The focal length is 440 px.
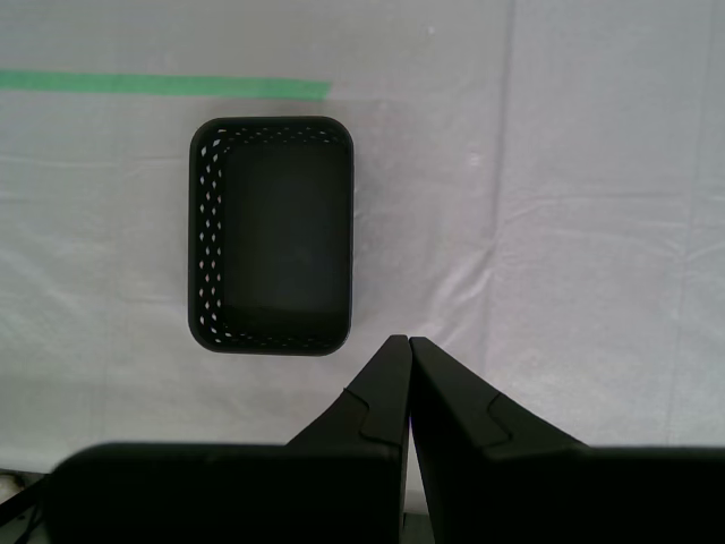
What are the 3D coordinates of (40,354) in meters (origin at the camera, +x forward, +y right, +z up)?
(0.453, -0.343, -0.083)

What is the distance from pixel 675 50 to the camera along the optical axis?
382mm

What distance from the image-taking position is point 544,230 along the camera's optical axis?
0.399 meters

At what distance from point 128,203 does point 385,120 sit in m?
0.266

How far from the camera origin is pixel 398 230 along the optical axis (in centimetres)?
41.1

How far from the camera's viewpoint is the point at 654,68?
38.5 centimetres

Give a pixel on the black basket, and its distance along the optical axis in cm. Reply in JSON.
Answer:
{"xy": [270, 237], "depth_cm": 42.1}

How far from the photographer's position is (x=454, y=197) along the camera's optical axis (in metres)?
0.405

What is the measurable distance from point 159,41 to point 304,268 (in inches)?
10.39

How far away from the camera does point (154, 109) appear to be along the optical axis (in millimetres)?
429

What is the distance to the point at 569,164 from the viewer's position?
0.394m

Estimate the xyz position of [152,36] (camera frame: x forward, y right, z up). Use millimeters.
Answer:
(426, -213, 232)

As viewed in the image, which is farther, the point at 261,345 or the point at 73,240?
the point at 73,240

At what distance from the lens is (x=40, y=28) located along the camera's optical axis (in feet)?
1.433

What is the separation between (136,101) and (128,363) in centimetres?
26.2

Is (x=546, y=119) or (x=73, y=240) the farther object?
(x=73, y=240)

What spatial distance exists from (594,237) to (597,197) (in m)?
0.036

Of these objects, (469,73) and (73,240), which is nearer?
(469,73)
